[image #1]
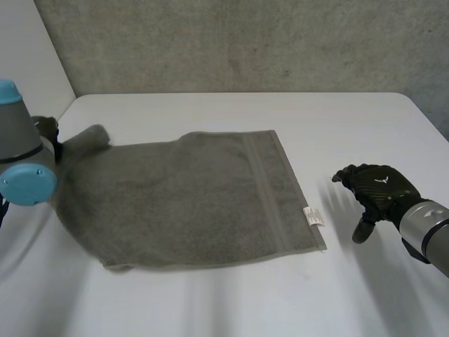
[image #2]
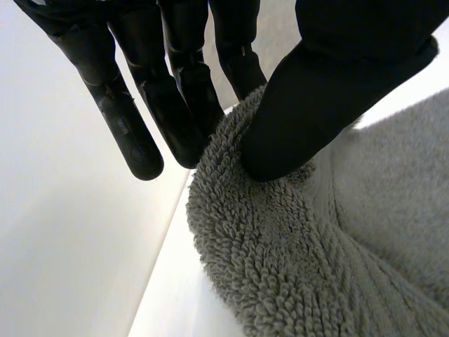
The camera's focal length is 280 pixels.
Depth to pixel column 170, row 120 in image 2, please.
12.9 centimetres

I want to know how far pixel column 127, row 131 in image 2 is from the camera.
12.3 centimetres

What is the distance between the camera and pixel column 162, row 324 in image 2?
23.2 centimetres

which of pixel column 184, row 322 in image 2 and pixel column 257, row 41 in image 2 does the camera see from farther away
pixel column 257, row 41 in image 2

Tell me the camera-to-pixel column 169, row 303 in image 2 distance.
24.7 centimetres

